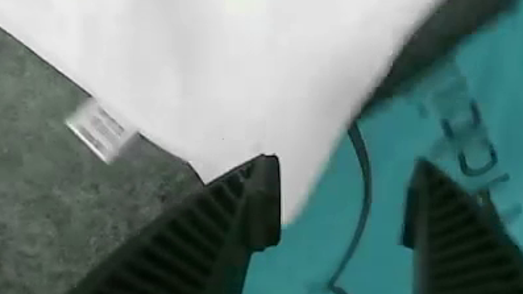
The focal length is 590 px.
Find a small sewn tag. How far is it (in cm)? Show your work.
Pixel: (99, 128)
Opposite edges: (80, 106), (122, 148)
Size in pixels = sqrt((122 - 80)^2 + (148 - 106)^2) = 59 px
Actual size: about 1.7 cm
Depth = focal length * actual size / size in pixels = 590 * 1.7 / 59 = 17.0 cm
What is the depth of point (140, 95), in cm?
17.8
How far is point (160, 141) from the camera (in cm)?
18.4
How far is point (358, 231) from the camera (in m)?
0.184
